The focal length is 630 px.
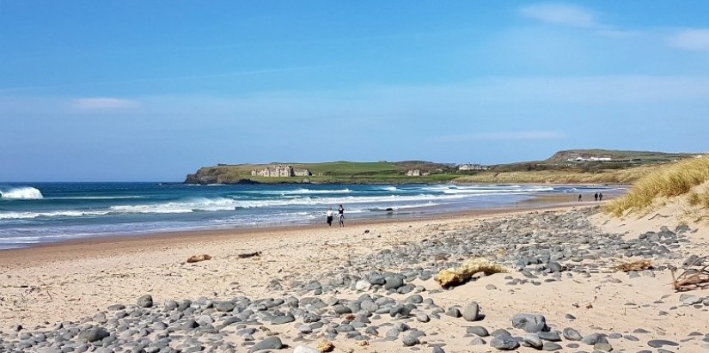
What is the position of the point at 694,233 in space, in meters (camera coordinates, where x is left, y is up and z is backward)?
(-5.85, -0.97, -10.84)

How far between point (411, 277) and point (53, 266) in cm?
1047

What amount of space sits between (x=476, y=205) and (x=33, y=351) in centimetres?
3975

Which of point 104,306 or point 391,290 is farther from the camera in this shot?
point 104,306

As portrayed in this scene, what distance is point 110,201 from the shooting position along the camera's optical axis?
59.1 m

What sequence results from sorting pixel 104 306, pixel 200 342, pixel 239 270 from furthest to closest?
pixel 239 270, pixel 104 306, pixel 200 342

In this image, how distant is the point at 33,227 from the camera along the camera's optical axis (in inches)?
1177

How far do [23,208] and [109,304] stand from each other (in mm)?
42357

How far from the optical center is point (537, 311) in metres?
6.65

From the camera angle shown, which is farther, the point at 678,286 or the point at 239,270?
the point at 239,270

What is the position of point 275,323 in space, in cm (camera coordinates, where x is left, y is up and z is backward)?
(88, -163, -698)

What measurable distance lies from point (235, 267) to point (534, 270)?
681 cm

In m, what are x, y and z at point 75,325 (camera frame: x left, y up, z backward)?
(3.60, -1.92, -8.14)

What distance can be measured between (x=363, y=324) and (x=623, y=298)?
2.90 m

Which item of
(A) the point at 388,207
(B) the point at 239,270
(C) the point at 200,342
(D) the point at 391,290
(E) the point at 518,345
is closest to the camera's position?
(E) the point at 518,345

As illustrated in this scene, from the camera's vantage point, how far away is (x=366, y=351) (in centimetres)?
568

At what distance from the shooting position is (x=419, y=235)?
18.9m

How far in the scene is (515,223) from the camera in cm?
1892

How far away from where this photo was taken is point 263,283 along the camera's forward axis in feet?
35.7

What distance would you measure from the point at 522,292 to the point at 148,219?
3117 cm

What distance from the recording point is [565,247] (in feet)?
35.4

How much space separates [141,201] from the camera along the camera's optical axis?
58.9 m

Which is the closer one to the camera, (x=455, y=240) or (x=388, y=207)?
(x=455, y=240)
